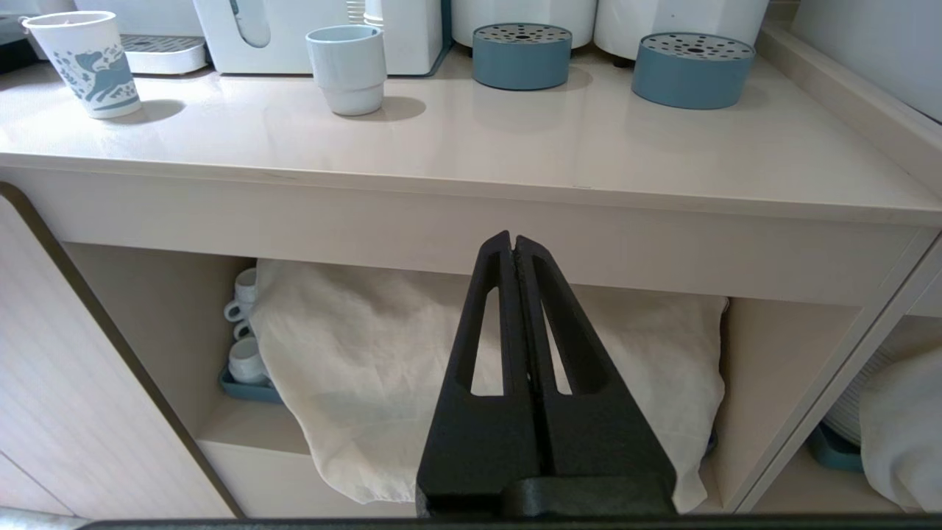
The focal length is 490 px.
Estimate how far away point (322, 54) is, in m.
0.461
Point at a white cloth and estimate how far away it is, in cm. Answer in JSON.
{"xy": [355, 324], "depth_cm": 72.1}
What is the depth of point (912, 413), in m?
0.609
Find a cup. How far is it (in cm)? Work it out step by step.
Location: (344, 46)
Endpoints: (314, 73), (385, 67)
Apparent size = √((385 - 314)² + (73 - 67)²) = 71 px
Real size ≈ 7.0 cm
Depth = focal length · real size / apparent size = 490 · 7.0 / 71 = 48.3 cm
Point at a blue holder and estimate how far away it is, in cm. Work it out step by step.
Location: (692, 65)
Endpoints: (636, 63), (746, 78)
Apparent size = √((746 - 636)² + (78 - 63)²) = 111 px
Real size ≈ 11.4 cm
Depth = focal length · real size / apparent size = 490 · 11.4 / 111 = 50.3 cm
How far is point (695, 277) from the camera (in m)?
0.427
